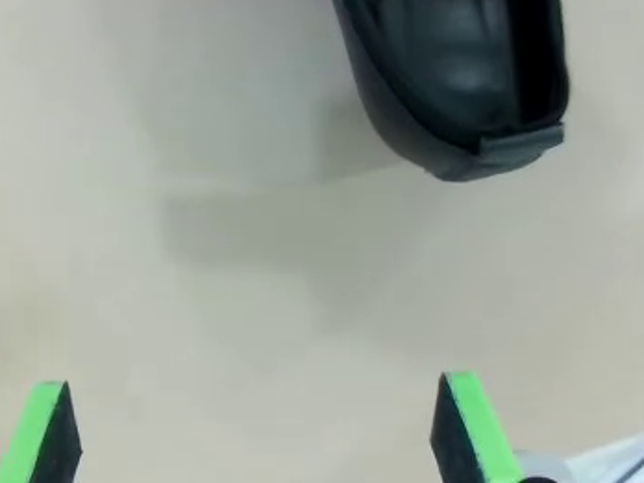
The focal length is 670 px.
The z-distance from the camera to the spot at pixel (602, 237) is 11.5 in.
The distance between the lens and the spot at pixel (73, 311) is 11.4 in.
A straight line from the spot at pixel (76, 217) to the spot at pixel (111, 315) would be 1.9 in long.
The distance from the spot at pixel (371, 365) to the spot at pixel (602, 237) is 4.8 in.
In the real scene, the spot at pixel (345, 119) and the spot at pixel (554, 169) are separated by 3.7 in, point to point.
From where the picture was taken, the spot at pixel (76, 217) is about 10.9 in away.
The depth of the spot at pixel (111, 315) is 11.5 in.
